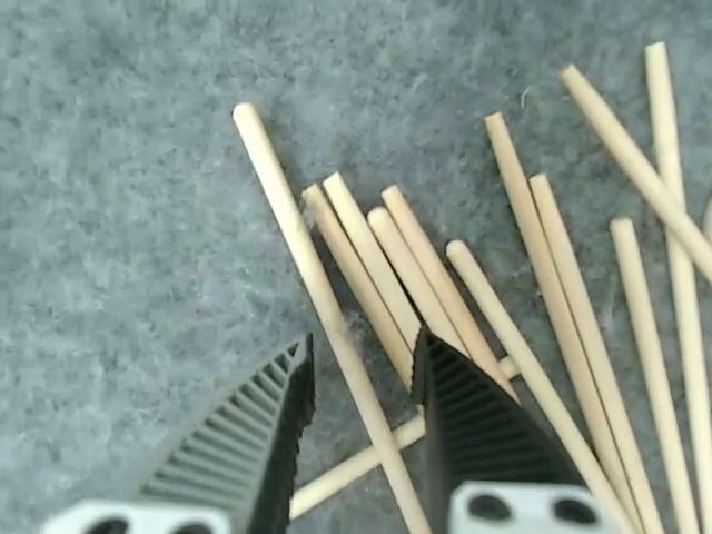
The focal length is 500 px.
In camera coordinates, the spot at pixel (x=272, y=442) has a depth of 3.6 inches.
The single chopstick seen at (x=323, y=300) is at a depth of 5.0 inches.
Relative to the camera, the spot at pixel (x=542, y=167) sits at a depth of 5.4 inches.
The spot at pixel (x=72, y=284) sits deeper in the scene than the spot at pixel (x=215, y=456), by 1.5 inches.
